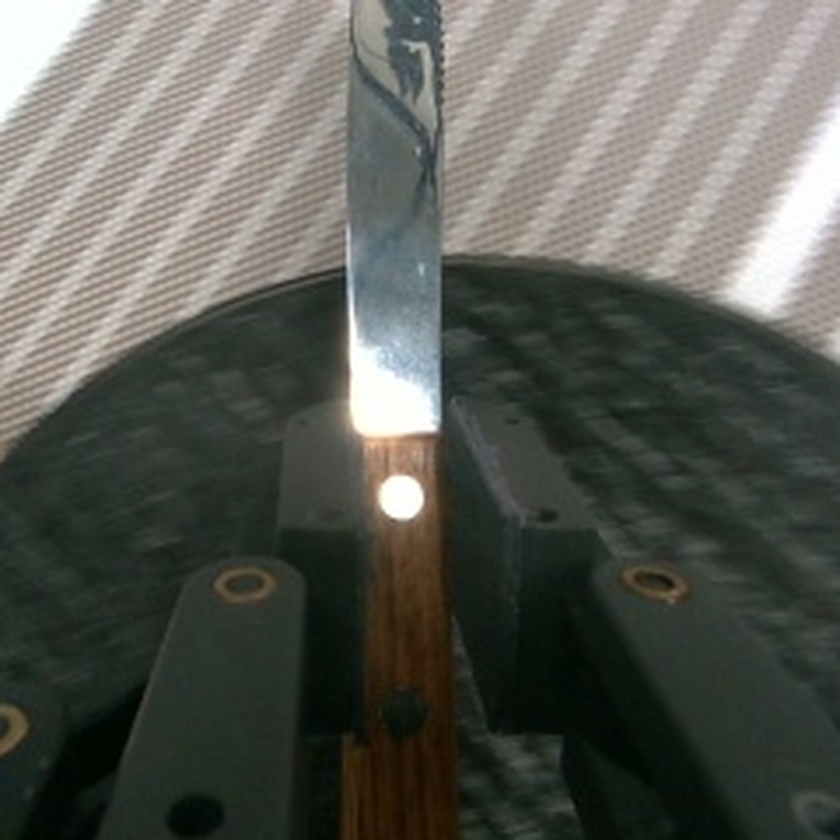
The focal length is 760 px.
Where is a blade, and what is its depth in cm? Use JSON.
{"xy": [379, 173], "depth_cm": 9.8}
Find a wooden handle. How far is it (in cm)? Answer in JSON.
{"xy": [400, 764], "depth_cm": 8.7}
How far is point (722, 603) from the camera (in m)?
0.068
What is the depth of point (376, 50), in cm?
9.9
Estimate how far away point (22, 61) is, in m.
0.174
